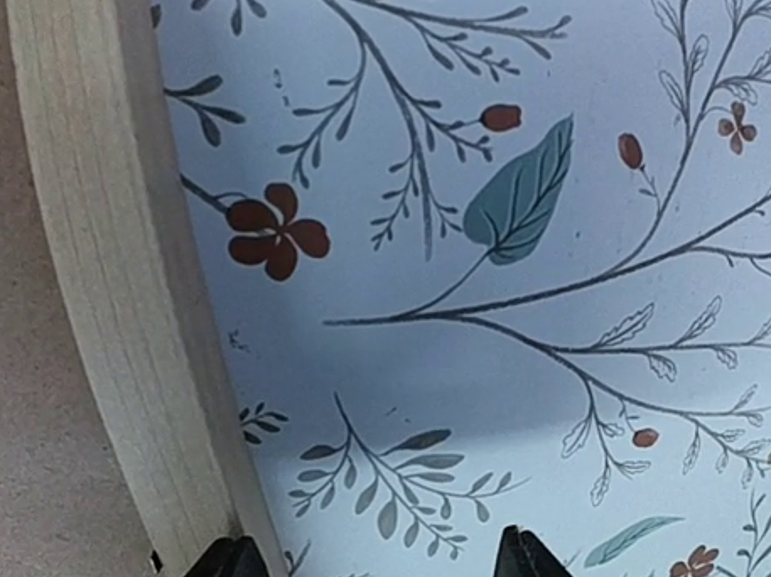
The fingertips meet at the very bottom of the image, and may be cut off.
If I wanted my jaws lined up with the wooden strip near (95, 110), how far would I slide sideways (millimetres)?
left 43 mm
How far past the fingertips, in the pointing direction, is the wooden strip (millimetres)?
about 20 mm
